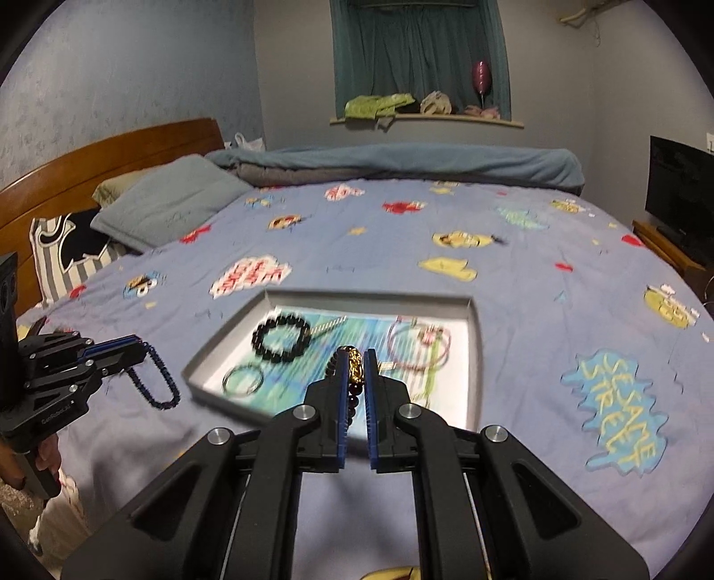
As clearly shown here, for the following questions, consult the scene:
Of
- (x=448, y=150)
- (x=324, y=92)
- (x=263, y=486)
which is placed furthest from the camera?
(x=324, y=92)

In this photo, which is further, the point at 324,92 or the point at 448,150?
the point at 324,92

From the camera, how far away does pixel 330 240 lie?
60.5 cm

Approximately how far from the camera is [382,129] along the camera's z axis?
6.441ft

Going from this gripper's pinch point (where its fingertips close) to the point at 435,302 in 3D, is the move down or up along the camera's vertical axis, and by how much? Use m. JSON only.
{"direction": "up", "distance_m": 0.025}

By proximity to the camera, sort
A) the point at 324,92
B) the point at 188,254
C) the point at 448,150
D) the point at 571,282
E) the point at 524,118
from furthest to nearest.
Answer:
1. the point at 324,92
2. the point at 524,118
3. the point at 448,150
4. the point at 188,254
5. the point at 571,282

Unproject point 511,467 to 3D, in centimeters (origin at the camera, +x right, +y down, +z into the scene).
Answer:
(4.1, 4.5, 5.1)

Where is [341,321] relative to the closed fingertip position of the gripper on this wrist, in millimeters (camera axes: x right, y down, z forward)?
(-16, 0, 224)

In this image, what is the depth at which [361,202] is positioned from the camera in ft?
2.759

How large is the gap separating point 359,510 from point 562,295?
15.14 inches

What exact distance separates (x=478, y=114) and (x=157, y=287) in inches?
100.44

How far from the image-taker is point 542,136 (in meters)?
1.571

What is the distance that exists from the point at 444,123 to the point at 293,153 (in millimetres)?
1350

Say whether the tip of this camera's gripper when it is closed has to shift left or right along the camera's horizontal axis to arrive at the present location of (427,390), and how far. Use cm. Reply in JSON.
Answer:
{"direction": "right", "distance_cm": 6.9}

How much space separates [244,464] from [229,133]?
89.03 inches

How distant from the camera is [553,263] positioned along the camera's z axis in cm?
40.6

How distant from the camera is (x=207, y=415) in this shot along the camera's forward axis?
240mm

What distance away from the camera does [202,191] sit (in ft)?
3.255

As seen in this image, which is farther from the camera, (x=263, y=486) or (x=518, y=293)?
(x=518, y=293)

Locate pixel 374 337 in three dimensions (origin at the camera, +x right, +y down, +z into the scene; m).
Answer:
(0.025, 0.052, 0.319)

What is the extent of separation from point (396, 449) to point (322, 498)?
0.489ft

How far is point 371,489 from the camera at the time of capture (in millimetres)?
165

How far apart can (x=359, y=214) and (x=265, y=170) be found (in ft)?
2.437

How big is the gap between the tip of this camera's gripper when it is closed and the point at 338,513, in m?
0.125

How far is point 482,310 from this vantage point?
0.328 meters

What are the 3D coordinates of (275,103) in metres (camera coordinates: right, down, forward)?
(-0.703, -1.709, 1.975)

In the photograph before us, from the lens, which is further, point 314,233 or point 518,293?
point 314,233
